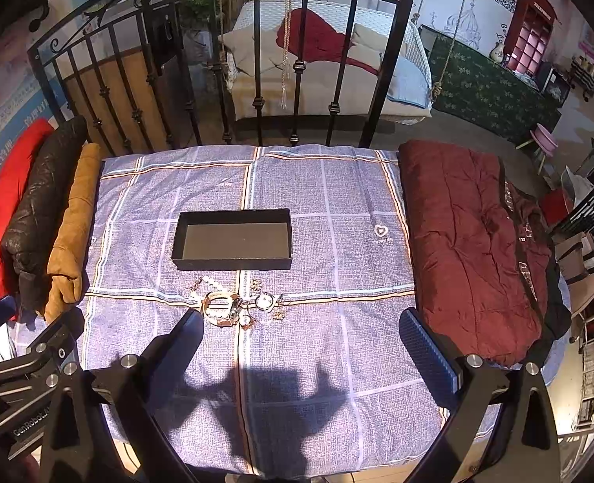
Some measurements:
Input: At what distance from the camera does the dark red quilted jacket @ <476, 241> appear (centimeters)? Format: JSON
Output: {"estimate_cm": 35.4}
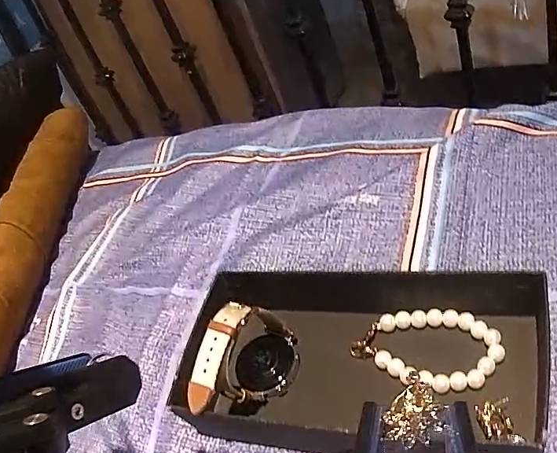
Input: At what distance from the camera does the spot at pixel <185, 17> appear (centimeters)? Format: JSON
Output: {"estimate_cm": 72.8}
